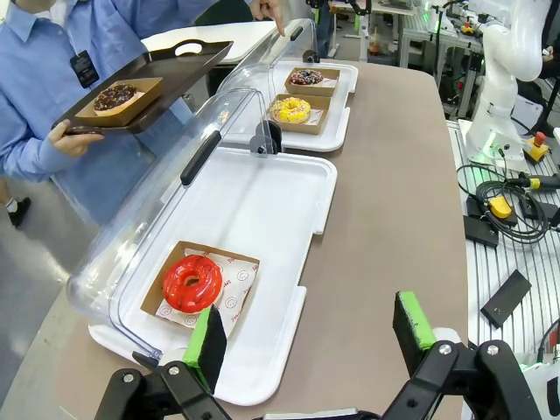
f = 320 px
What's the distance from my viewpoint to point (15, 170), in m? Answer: 0.494
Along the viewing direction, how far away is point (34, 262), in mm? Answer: 1583
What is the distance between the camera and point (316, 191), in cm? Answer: 58.3
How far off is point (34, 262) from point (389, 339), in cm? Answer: 209.0
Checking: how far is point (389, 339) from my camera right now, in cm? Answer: 39.6
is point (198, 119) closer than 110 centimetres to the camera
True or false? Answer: true
